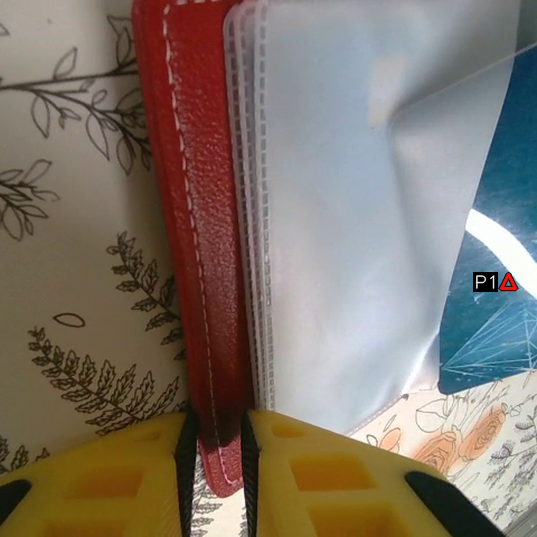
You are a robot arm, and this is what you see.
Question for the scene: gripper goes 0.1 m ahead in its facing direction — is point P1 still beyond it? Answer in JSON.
{"answer": false}
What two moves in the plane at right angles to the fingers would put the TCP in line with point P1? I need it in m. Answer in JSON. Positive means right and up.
{"right_m": 0.097, "up_m": 0.006}
